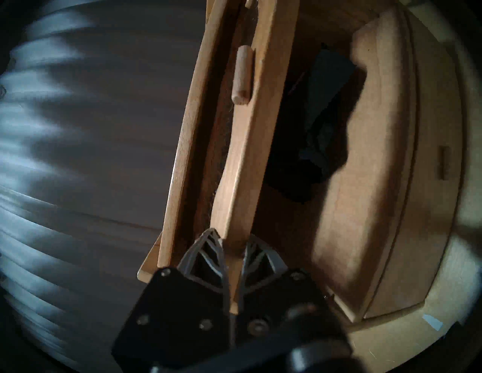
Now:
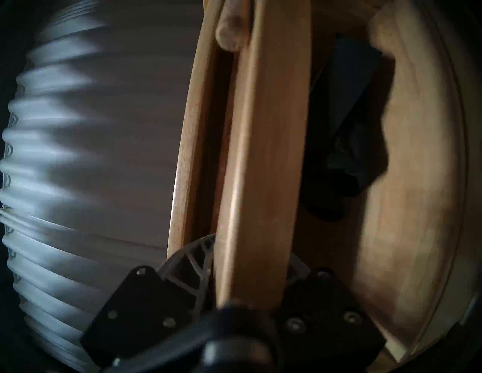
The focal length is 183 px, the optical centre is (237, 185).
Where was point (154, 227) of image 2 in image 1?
[138, 206]
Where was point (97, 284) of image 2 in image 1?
[79, 261]
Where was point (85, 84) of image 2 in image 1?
[76, 59]
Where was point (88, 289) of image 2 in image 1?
[70, 265]
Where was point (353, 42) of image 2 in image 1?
[332, 53]
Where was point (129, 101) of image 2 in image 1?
[120, 79]
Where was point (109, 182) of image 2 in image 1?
[95, 159]
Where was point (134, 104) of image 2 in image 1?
[124, 83]
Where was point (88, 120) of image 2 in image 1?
[78, 96]
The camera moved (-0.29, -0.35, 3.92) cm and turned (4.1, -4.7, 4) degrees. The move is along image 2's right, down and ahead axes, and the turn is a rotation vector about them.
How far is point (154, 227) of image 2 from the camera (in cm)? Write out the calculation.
Match in image 1: (138, 206)
Lens distortion: small
With the camera's turn undone = (138, 206) rotated by (-4.1, 4.7, -4) degrees = (158, 224)
Parallax in x = 158 - 154 = 4 px, too small to triangulate
Depth ≈ 95.0 cm
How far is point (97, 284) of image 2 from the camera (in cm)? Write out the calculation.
Match in image 1: (79, 261)
Lens distortion: too large to triangulate
Depth ≈ 92.5 cm
